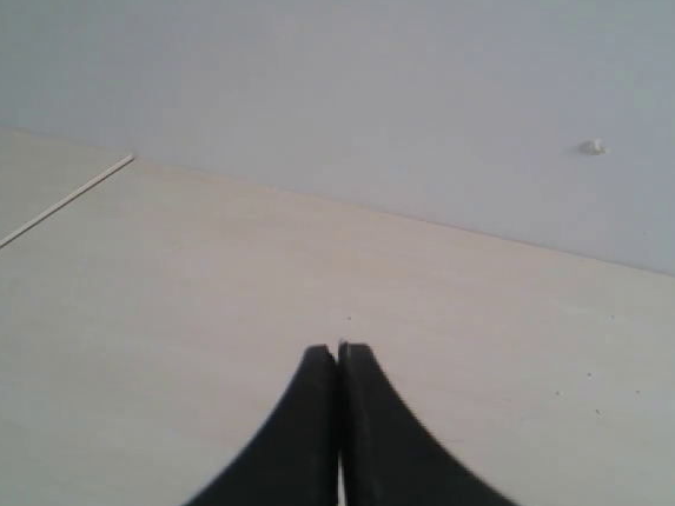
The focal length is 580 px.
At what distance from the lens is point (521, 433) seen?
416 mm

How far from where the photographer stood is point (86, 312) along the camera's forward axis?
0.45 m

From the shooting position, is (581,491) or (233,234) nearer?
(581,491)

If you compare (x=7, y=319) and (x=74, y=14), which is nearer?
(x=7, y=319)

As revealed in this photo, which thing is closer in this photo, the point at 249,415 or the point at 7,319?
the point at 249,415

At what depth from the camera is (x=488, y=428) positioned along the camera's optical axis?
0.41 m

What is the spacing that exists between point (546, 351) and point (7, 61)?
658 mm

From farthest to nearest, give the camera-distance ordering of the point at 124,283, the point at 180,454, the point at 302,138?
the point at 302,138, the point at 124,283, the point at 180,454

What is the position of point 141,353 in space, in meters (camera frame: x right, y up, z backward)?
(-0.142, -0.073, -0.424)

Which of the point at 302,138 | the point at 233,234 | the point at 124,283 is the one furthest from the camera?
the point at 302,138

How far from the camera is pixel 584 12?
1.763 feet

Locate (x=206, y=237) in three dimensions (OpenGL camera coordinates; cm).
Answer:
(-13.1, 1.6, -58.0)

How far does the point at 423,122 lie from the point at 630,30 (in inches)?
8.19

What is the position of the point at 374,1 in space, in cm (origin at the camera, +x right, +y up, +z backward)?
(3.6, 24.5, -56.0)

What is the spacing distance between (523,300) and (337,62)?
0.31 meters

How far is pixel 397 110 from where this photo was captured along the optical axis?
619 mm

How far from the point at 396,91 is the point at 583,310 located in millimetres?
290

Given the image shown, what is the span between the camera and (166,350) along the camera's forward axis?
431 mm

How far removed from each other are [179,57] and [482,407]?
1.547ft

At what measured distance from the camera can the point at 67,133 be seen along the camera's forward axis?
0.71 meters

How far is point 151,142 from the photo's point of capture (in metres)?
0.69

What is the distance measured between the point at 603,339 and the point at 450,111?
26.9cm

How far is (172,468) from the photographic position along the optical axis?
34.5 cm
